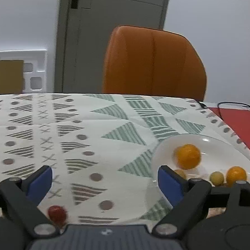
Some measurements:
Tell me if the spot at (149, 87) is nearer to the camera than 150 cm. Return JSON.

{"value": true}

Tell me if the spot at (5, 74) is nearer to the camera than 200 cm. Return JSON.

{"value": true}

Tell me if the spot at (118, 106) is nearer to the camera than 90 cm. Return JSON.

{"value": true}

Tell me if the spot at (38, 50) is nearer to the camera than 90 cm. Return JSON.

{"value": false}

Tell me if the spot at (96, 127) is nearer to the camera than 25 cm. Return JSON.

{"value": false}

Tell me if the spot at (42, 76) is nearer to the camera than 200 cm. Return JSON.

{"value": true}

